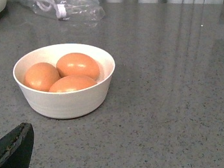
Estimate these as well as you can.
Q: How close are the fingertips to the topmost egg at <78, 64>, distance-wise?
(1) 15 inches
(2) 9 inches
A: 2
Q: tcp to the white bowl at <64, 101> along the approach axis, how far
(1) 41 inches
(2) 6 inches
(3) 21 inches
(4) 11 inches
A: 2
Q: Work out how far left or right the white bowl at <64, 101> is from the claw.
(1) 2 inches to the left
(2) 2 inches to the right
A: 1
